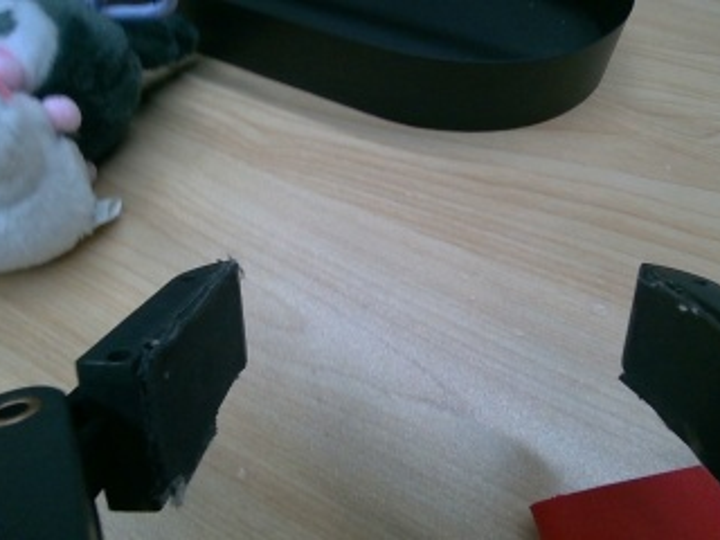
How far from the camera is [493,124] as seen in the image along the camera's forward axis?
0.614ft

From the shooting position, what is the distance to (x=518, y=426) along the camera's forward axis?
121 mm

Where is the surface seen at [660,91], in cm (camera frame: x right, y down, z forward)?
(13.3, -7.9, 20.7)

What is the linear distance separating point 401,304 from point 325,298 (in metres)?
0.023

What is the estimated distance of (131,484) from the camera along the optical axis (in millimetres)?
68

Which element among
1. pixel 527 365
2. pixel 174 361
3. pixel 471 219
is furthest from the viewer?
pixel 471 219

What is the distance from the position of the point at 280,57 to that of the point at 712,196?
17.3cm

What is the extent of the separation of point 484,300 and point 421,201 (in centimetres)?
4.3

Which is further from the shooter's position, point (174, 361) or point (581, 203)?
point (581, 203)

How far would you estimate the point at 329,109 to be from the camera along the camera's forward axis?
198 millimetres

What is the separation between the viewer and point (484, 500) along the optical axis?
0.364 feet

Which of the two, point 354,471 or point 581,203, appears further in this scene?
point 581,203

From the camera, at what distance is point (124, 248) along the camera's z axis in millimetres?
157

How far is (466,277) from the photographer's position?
0.487 feet

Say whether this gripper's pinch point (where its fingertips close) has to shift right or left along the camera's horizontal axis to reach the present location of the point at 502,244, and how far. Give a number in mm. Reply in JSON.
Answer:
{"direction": "right", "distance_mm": 30}

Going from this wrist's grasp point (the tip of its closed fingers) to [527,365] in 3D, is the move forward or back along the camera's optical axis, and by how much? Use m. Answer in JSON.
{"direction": "forward", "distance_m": 0.019}

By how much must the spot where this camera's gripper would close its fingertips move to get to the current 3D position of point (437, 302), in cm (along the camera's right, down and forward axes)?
(0.7, 0.3, 3.2)

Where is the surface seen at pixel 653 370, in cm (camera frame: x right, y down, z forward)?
(5.2, 1.8, 8.2)

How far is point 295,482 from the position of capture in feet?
0.376

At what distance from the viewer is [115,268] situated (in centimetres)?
15.2

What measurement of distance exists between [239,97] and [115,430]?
166mm

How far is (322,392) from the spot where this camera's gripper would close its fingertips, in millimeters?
40

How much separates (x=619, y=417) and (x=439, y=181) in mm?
95

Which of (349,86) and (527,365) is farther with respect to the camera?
(349,86)

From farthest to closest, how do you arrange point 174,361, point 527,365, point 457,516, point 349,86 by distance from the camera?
point 349,86
point 527,365
point 457,516
point 174,361

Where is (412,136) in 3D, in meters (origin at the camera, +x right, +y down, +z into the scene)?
(0.021, -0.052, 0.188)
